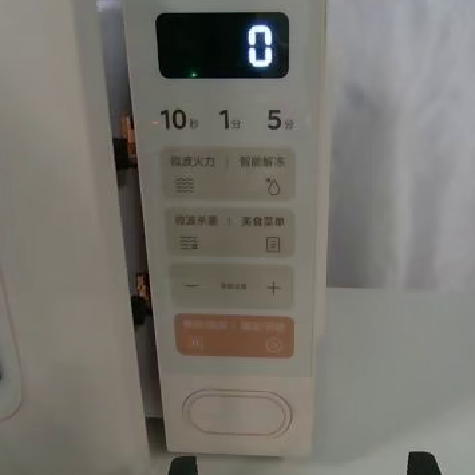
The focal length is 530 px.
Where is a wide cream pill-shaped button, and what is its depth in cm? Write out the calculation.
Pixel: (236, 414)
Edges: (182, 410), (290, 414)
Apparent size = sqrt((290 - 182)**2 + (414 - 410)**2) = 108 px
Real size ~ 5.7 cm
Distance = focal length * real size / apparent size = 530 * 5.7 / 108 = 28.0 cm
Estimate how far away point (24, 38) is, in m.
0.153
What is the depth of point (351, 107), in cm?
55.0
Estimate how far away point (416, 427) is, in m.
0.335
